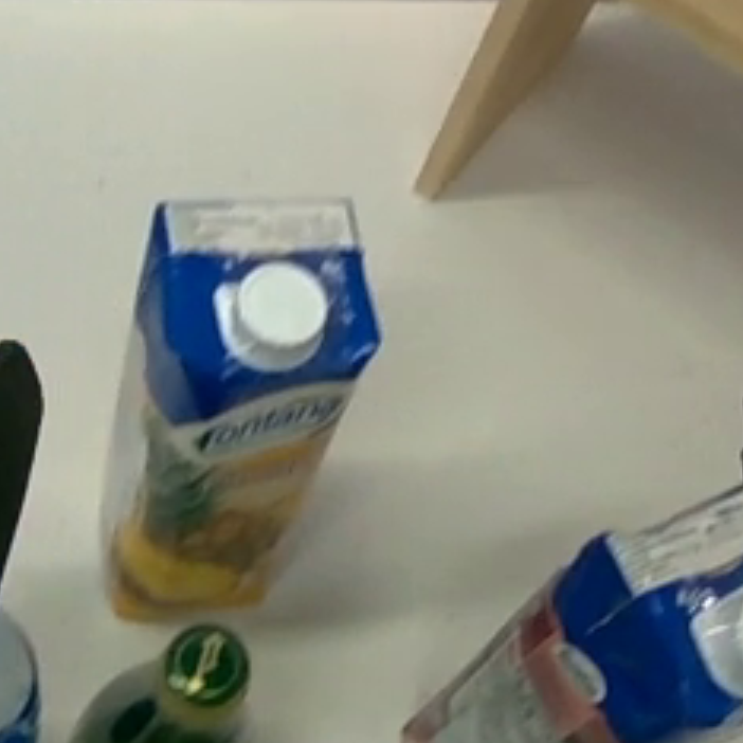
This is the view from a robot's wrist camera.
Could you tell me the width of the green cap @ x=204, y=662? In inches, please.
1.0 in

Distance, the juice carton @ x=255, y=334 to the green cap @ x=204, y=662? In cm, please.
9.8 cm

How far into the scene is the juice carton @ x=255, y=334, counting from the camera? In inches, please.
15.0 in

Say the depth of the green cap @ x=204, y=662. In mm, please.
369 mm

